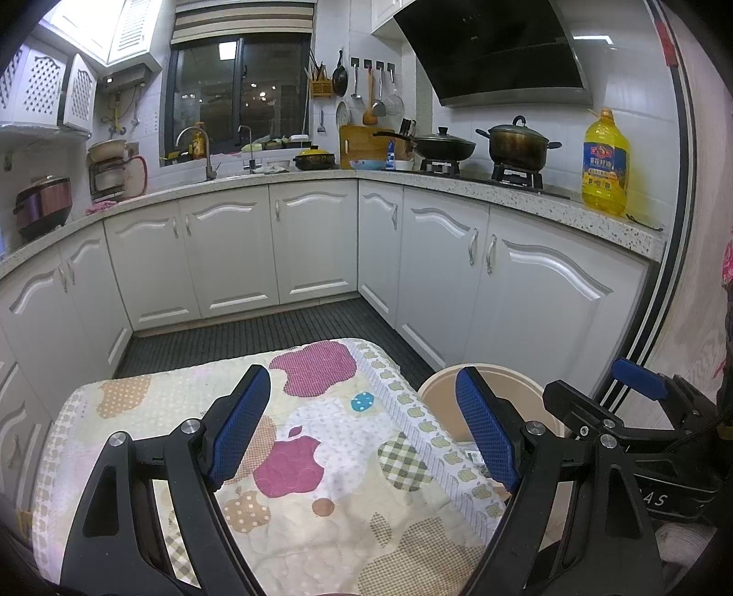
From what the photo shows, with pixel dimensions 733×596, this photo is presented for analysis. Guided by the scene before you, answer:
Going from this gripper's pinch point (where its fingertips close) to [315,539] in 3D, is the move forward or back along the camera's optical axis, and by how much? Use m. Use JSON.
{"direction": "forward", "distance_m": 0.051}

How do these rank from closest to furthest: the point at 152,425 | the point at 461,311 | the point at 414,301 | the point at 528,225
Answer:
the point at 152,425
the point at 528,225
the point at 461,311
the point at 414,301

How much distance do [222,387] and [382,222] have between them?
1.043m

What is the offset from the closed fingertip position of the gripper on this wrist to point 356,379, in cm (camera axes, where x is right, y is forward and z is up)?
(-0.9, 25.2, -7.6)

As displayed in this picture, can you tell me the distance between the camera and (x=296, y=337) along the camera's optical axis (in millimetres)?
1341

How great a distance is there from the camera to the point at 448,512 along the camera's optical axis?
0.204 metres

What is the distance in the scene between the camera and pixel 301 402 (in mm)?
344

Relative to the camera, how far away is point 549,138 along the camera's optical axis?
2.802 feet

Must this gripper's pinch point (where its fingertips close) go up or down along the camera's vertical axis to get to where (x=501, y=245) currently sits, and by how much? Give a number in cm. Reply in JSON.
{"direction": "up", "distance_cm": 17.4}

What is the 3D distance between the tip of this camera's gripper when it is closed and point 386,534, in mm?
186

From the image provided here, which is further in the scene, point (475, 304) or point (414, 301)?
point (414, 301)

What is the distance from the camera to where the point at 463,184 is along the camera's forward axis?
2.285ft

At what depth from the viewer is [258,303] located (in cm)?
147.1

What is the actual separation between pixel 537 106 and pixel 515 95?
0.361 ft

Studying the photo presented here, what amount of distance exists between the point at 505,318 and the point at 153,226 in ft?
4.933

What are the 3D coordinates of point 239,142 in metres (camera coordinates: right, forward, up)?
(-0.845, 1.580, 1.076)

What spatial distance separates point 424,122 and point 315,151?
2.327 ft

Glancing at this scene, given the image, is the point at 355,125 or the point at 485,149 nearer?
the point at 485,149

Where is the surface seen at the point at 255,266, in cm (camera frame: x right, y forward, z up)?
(-55.6, 138.2, 17.5)

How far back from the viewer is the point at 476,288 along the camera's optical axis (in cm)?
77.4

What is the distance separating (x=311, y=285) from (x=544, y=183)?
4.247ft

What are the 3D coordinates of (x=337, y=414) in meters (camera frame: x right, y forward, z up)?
(-0.031, 0.327, -0.140)

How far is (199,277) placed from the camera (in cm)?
127.3

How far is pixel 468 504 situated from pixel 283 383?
0.283 metres

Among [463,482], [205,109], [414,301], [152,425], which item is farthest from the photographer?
[205,109]

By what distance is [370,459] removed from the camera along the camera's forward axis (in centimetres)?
26.9

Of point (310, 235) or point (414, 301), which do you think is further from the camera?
point (310, 235)
